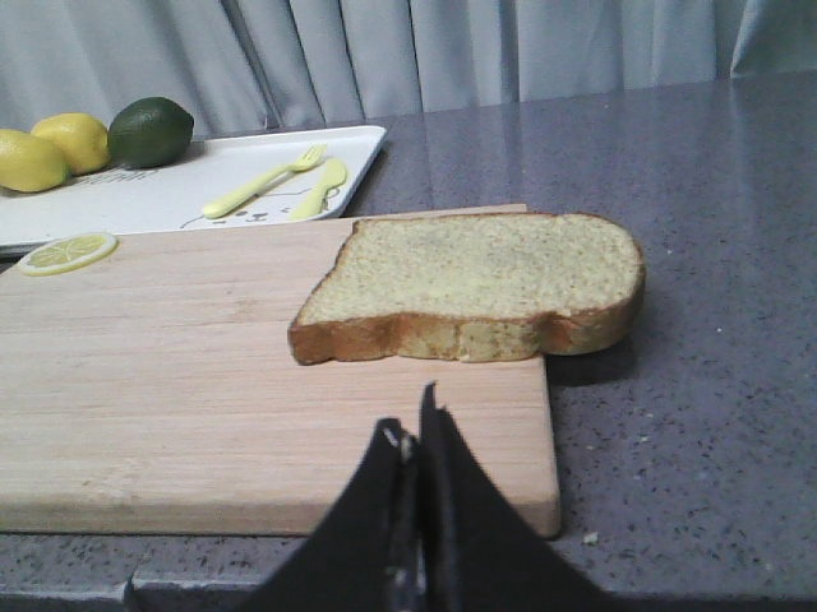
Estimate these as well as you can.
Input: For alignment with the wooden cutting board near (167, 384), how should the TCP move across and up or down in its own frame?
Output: 10.2 cm left and 5.7 cm down
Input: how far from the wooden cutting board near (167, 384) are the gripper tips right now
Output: 17.6 cm
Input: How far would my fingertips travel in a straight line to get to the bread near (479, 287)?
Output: 15.8 cm
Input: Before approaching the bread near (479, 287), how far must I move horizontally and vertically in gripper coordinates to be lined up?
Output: 2.8 cm right and 2.2 cm down
